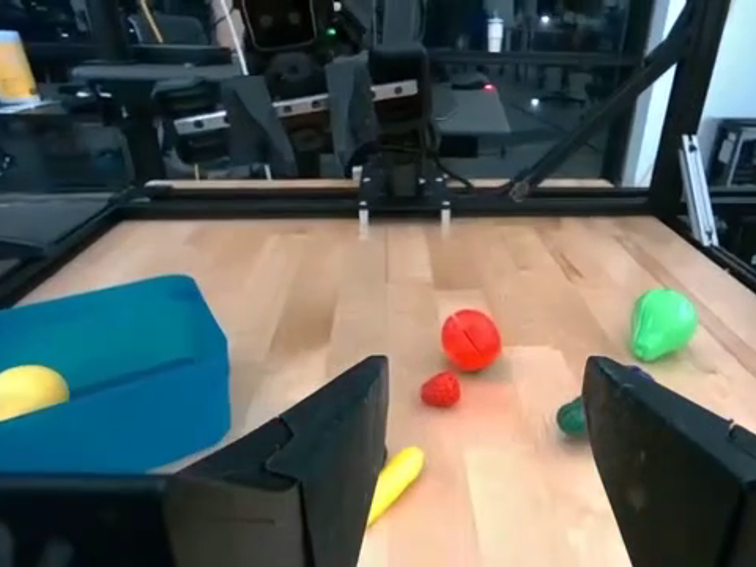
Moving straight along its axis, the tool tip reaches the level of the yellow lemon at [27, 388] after 16.0 cm.
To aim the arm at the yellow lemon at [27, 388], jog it 25.2 cm left and 10.0 cm down.
